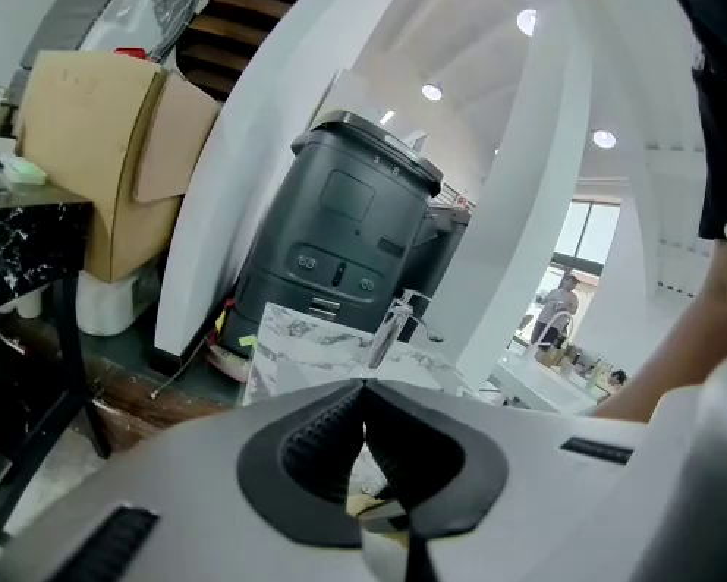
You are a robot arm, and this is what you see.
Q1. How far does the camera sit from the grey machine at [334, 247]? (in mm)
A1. 707 mm

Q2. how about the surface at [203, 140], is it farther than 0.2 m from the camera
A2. yes

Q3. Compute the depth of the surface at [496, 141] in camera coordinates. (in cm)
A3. 427.3 cm

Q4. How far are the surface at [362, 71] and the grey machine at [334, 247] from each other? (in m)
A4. 5.195 m

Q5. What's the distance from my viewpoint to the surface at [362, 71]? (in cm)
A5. 338.2 cm

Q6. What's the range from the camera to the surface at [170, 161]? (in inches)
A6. 13.4 in

